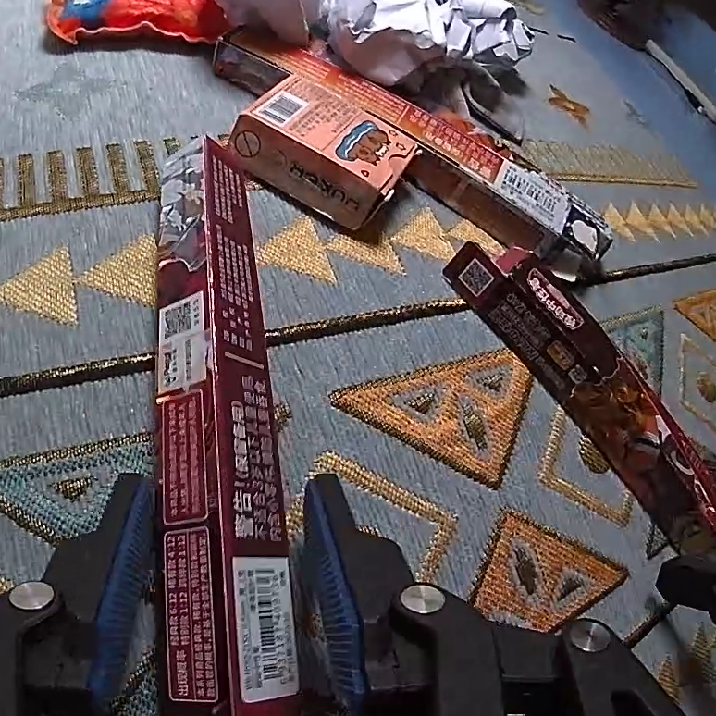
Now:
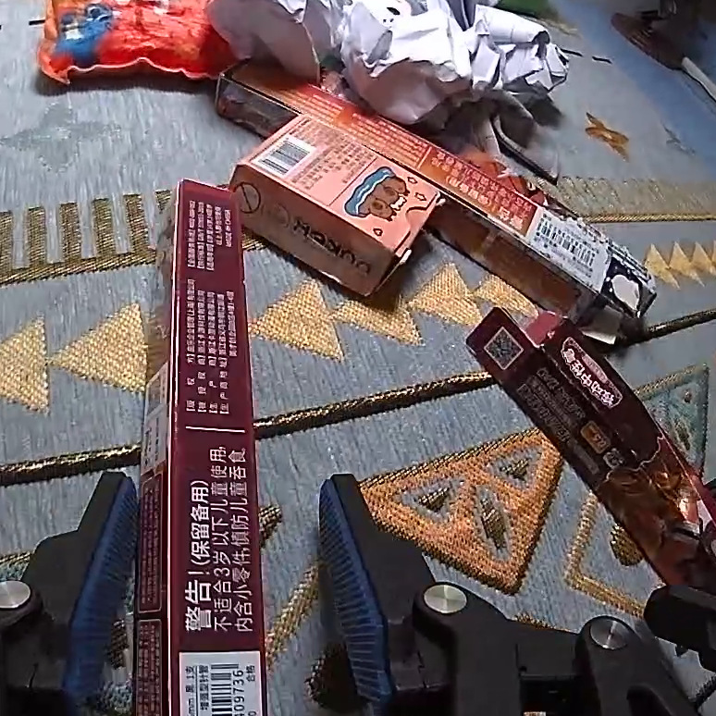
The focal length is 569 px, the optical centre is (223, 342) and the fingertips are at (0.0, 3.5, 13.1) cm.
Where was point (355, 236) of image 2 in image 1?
[345, 177]
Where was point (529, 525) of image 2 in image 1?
[506, 430]
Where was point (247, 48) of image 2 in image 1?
[242, 16]
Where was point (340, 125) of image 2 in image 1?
[328, 85]
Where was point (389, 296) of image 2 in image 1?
[374, 232]
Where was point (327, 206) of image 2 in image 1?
[320, 151]
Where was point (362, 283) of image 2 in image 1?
[350, 219]
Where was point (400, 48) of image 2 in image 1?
[382, 18]
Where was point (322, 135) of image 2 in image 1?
[312, 92]
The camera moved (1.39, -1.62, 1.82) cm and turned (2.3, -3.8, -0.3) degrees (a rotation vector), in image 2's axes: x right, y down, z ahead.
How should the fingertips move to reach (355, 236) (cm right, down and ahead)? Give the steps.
Match in image 1: (345, 177)
Lens distortion: too large to triangulate
Estimated depth: about 15.6 cm
Right of the camera: about 3.8 cm
Down from the camera: about -3.0 cm
From the fingertips = (right, down, depth) - fingertips = (3.8, -3.0, 15.6) - (0.0, 3.5, 13.1) = (3.8, -6.5, 2.5) cm
Between the fingers? no
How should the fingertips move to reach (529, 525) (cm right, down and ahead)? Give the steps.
Match in image 1: (506, 430)
Lens distortion: too large to triangulate
Estimated depth: about 13.3 cm
Right of the camera: about 8.3 cm
Down from the camera: about 5.0 cm
From the fingertips = (right, down, depth) - fingertips = (8.3, 5.0, 13.3) - (0.0, 3.5, 13.1) = (8.3, 1.5, 0.2) cm
Between the fingers? no
